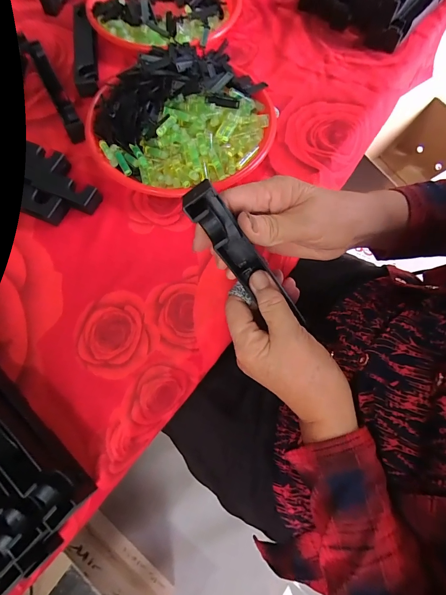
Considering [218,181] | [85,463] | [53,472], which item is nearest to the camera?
[53,472]

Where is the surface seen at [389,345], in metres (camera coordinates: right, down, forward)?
(0.150, 0.043, 0.272)

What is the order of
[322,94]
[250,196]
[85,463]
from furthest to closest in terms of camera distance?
[322,94], [85,463], [250,196]

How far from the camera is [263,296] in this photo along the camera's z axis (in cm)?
24.4

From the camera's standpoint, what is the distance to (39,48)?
46.6 cm

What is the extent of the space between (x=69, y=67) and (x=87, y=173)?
0.211 metres

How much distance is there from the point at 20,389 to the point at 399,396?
0.376 m

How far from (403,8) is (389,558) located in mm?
768

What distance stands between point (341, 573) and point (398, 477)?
0.078m

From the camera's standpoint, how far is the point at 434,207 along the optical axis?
0.871 ft

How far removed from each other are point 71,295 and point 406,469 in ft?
1.208

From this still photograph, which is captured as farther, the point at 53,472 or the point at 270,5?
the point at 270,5

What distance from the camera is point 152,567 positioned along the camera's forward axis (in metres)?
0.684

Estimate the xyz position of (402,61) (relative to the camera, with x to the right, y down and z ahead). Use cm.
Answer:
(30.2, -39.9, 51.0)

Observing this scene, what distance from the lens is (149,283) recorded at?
1.194 feet

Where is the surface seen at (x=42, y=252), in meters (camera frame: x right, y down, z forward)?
(-0.223, -0.055, 0.373)

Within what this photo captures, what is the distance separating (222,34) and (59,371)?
569 millimetres

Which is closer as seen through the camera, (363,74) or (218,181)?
(218,181)

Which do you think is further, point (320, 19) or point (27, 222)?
point (320, 19)

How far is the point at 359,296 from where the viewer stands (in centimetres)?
36.1

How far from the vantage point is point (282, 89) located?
0.475 meters

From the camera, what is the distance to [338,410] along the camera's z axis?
22.3 cm

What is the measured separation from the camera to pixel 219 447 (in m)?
0.391
